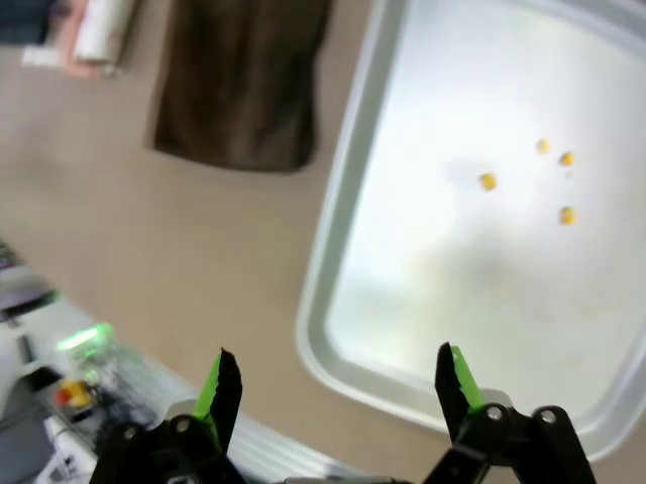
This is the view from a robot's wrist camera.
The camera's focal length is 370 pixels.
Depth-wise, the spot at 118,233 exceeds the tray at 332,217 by 5in.
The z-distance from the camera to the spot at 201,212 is 13in.
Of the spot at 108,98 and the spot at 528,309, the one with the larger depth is the spot at 108,98.
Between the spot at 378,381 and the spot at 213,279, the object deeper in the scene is the spot at 213,279.
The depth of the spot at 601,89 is 8in.
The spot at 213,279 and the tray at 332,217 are 6in apart.
